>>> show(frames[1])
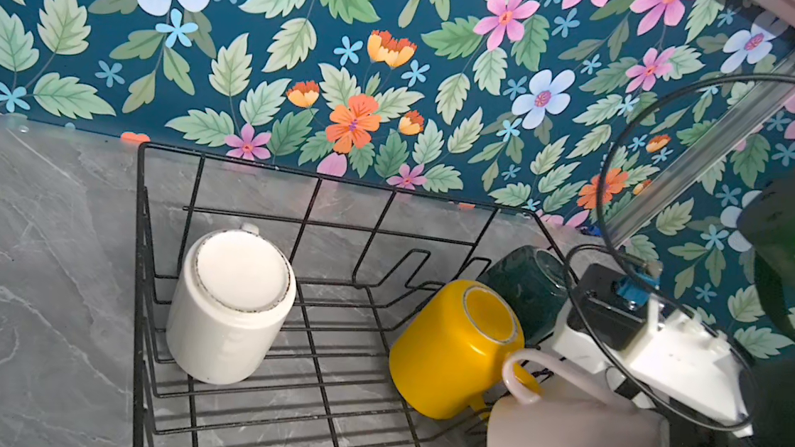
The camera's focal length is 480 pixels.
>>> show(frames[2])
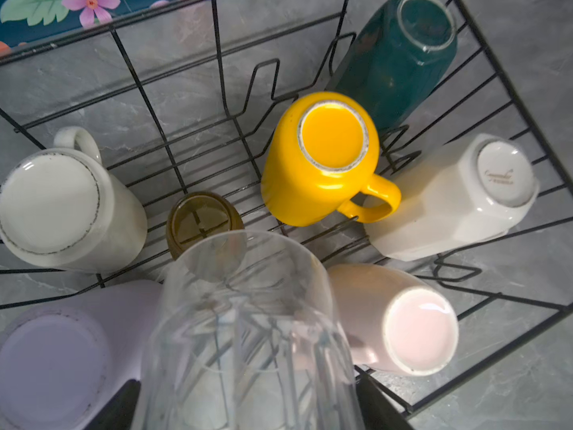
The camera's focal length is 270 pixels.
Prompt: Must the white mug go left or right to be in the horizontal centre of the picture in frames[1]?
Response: right

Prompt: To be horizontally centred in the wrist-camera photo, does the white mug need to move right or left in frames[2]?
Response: left

